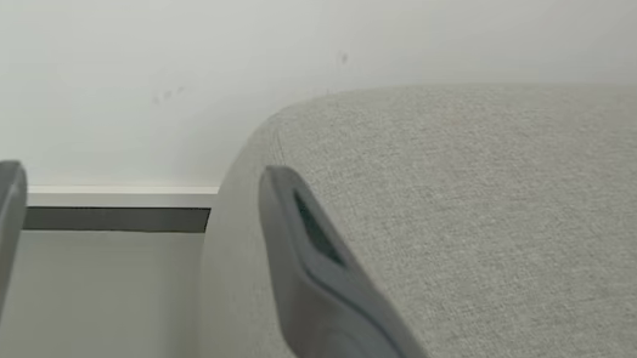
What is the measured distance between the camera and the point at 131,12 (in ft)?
1.990

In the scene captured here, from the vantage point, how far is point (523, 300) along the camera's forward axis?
279mm

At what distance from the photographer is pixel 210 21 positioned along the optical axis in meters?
0.634

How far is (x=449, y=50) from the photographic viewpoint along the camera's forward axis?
0.723 m

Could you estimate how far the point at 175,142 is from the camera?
713mm

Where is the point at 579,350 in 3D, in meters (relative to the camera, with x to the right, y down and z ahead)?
(0.095, 0.064, 0.259)

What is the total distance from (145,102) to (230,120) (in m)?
0.106

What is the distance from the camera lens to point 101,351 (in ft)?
2.034

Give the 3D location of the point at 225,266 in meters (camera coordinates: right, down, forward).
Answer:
(-0.062, 0.058, 0.398)

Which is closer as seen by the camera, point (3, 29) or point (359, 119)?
point (359, 119)

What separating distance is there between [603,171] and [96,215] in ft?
1.911

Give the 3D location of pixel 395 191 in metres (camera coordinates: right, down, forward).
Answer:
(0.039, 0.006, 0.341)

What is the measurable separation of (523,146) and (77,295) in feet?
1.715

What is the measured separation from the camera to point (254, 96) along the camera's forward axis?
27.59 inches

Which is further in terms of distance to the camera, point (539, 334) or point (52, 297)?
point (52, 297)

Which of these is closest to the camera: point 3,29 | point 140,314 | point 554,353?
point 554,353

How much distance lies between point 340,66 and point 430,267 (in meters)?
0.441

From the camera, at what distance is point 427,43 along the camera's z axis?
27.99 inches

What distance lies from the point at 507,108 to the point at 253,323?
21.2 centimetres

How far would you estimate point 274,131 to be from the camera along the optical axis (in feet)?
1.401

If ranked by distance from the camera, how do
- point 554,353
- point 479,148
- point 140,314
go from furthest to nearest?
point 140,314
point 479,148
point 554,353

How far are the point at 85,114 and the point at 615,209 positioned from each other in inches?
21.13

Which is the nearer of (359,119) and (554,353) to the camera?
(554,353)
